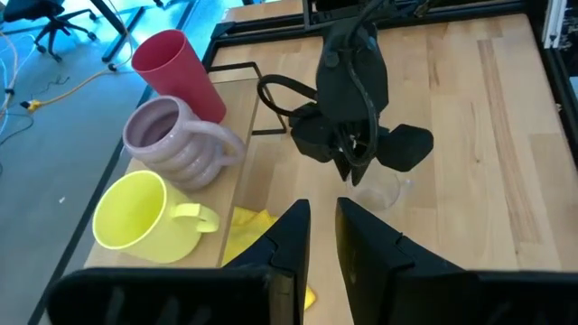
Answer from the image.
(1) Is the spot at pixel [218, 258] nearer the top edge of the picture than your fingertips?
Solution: no
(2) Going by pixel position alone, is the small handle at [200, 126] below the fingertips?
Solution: no
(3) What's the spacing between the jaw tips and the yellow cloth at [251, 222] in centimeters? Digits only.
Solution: 41.4
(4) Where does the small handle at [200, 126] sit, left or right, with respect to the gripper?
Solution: left
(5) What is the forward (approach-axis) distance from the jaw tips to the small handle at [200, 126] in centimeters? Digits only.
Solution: 22.4
